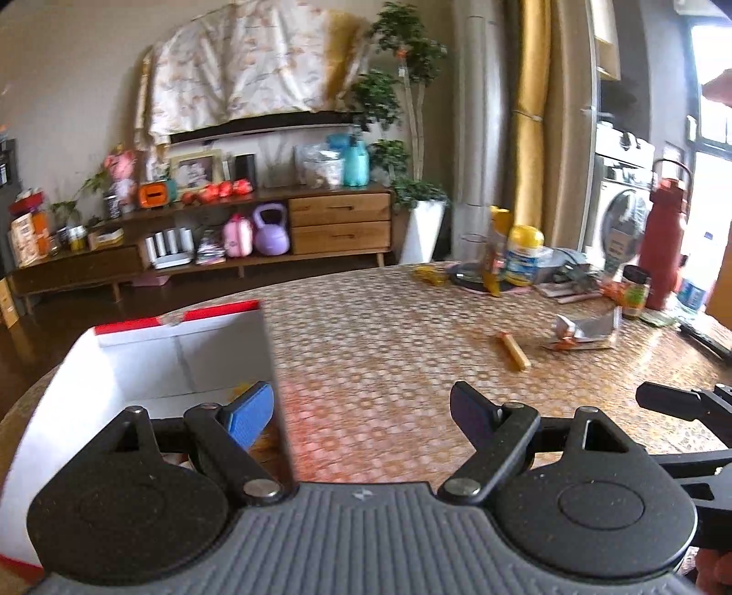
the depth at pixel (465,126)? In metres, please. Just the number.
1.50

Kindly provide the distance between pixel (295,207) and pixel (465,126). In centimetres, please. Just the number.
94

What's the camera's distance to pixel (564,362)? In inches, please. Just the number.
15

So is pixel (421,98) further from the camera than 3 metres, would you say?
No

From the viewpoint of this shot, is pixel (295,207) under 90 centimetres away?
No

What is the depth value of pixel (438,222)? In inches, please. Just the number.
69

